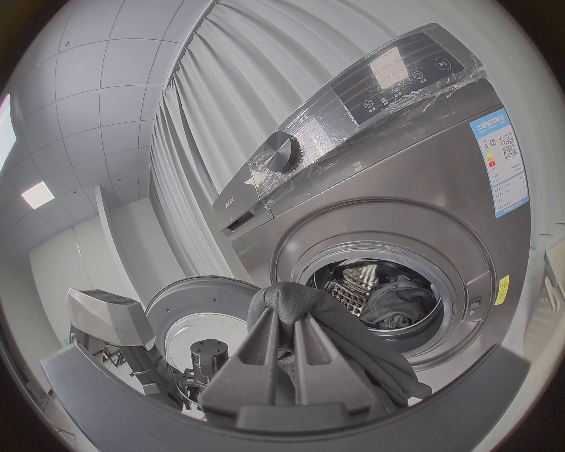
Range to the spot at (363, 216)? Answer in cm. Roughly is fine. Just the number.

19

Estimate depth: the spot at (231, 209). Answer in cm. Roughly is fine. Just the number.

34

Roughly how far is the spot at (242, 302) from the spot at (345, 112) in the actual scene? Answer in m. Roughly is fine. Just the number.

0.40

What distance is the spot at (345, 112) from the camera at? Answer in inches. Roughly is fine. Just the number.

6

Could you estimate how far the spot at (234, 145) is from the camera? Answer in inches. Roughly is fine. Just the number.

38

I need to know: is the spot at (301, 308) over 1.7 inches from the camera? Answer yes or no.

Yes.

